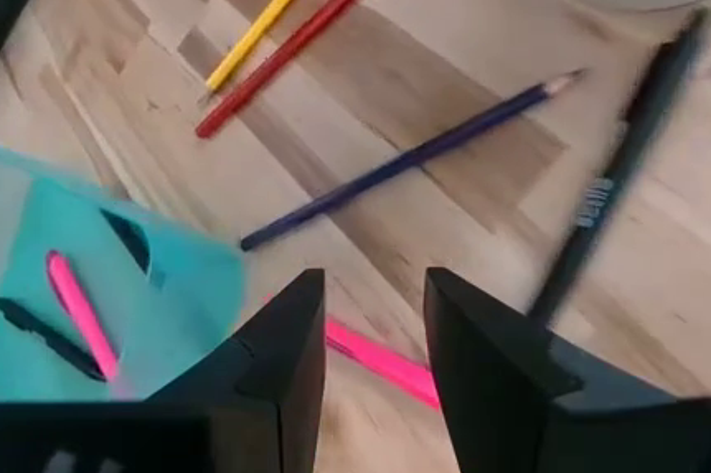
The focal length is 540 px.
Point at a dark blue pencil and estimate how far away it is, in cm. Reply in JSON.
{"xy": [538, 93], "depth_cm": 20.7}
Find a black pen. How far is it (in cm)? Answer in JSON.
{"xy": [20, 318], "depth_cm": 36.9}
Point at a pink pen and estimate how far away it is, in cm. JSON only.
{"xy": [68, 290], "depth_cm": 34.2}
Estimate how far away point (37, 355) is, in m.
0.36
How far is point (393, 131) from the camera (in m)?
0.24
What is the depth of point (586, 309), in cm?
18.5
